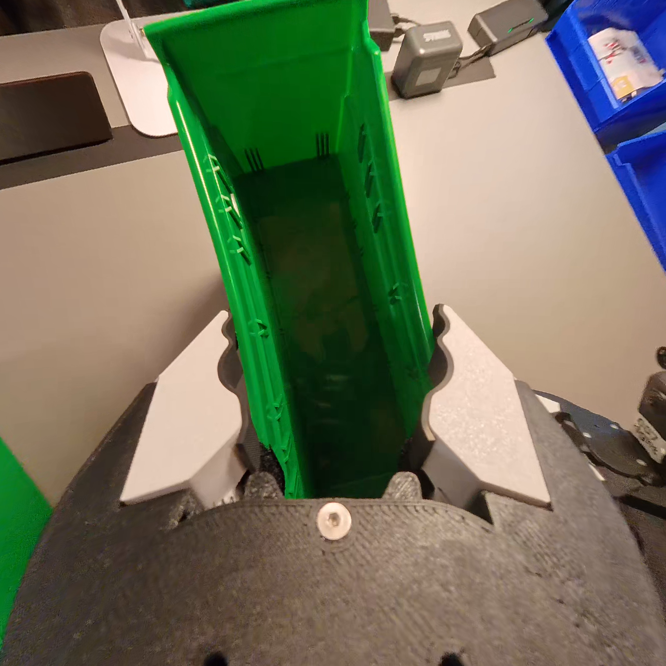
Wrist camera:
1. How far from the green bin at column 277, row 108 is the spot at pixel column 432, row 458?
209 mm
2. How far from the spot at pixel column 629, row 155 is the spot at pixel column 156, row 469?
796 mm
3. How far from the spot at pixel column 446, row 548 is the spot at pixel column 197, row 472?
51 mm
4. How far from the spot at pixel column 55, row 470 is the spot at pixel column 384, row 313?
366 mm
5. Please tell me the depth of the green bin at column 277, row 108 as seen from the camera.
174 mm
